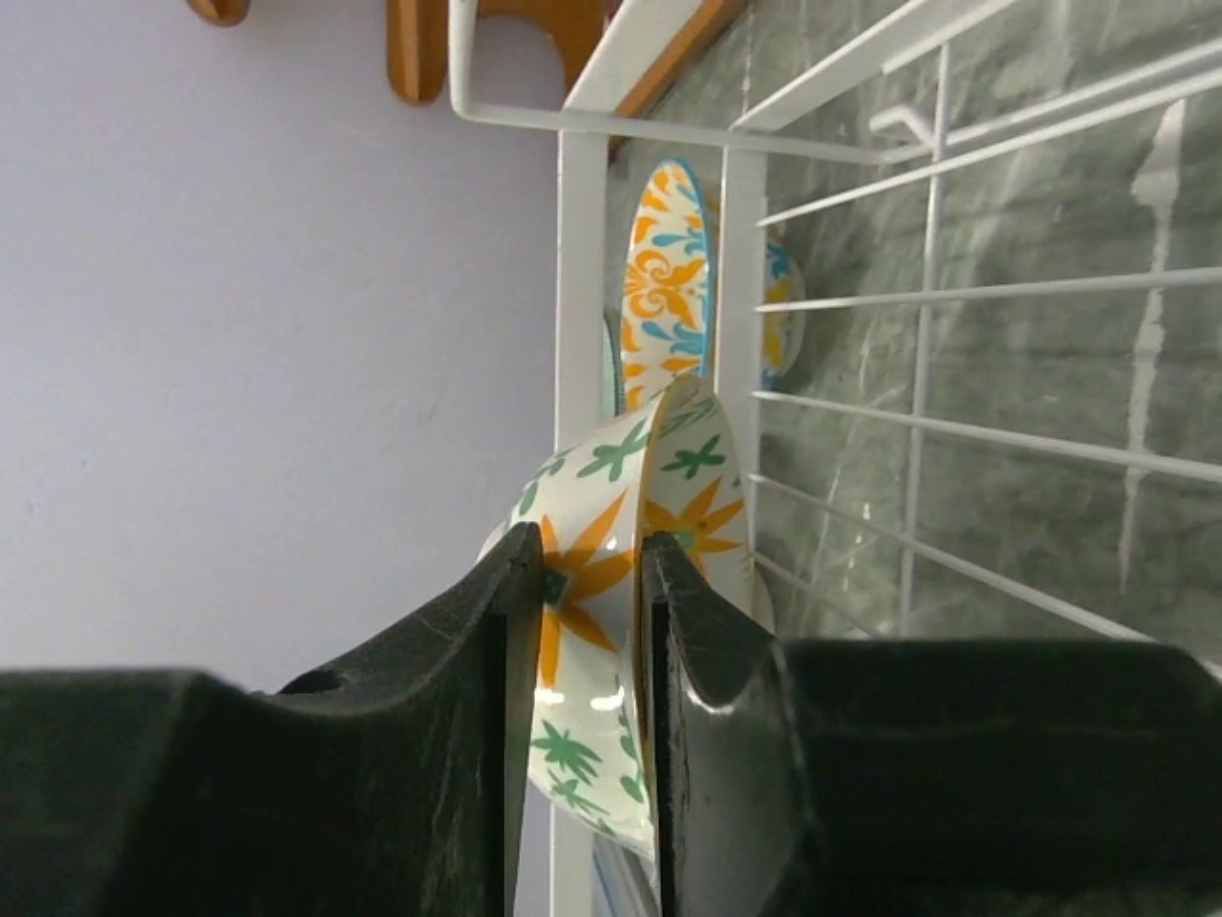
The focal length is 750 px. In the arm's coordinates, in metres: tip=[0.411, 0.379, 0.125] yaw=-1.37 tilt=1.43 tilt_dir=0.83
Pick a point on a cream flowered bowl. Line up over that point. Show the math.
Cream flowered bowl: at (592, 583)
Spot straight below the gripper: (609, 537)
Error right in the image ≈ 0.007 m, after correcting for the viewing angle (in raw pixels, the point is left of the landing spot)
Error up in the image ≈ -0.007 m
Image right, in the arm's axes = (cos(yaw), sin(yaw)) = (cos(-1.37), sin(-1.37)) = (0.199, -0.980)
Image up, in the arm's axes = (-sin(yaw), cos(yaw)) = (0.980, 0.199)
Move = error right · image right + error up · image up = 0.007 · (0.199, -0.980) + (-0.007) · (0.980, 0.199) = (-0.005, -0.008) m
New position = tip + move = (0.411, 0.379) + (-0.005, -0.008) = (0.406, 0.371) m
Distance to move = √((-0.005)² + (-0.008)²) = 0.009 m
Lined up before moving (within 0.02 m)? 0.009 < 0.02, so yes
